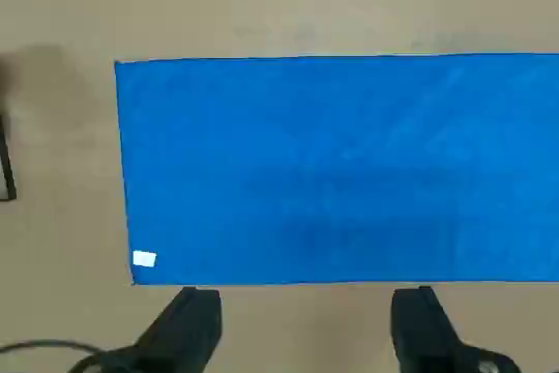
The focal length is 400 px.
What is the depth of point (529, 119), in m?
0.579
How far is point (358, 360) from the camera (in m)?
0.658
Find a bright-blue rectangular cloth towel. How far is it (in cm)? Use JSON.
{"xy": [459, 167], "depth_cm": 59.4}
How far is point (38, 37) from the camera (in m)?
0.570
